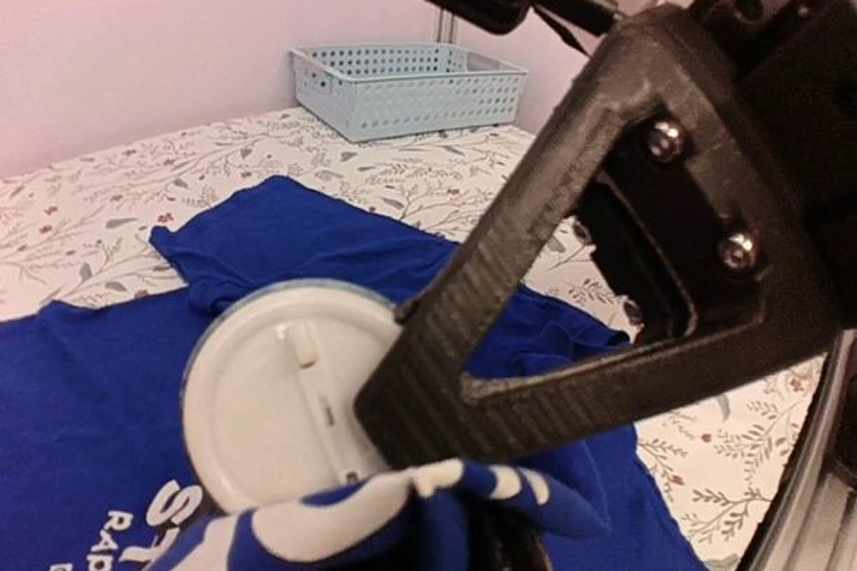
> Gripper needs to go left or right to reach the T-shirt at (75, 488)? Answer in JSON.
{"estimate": "left"}
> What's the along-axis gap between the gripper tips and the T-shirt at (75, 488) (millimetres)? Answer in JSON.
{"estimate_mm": 58}
